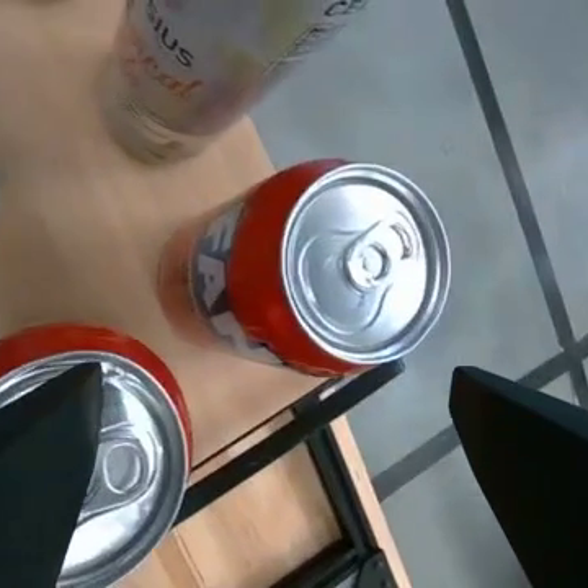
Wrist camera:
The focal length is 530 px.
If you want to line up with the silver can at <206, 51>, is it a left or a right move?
Left.
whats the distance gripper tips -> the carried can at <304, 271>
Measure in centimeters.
3.9 centimeters.
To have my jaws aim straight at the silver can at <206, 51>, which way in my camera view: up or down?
Up.
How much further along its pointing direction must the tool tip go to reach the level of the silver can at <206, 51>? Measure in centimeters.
6.0 centimeters.
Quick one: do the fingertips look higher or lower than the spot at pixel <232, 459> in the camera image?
Higher.
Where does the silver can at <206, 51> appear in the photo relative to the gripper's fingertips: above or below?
Above.
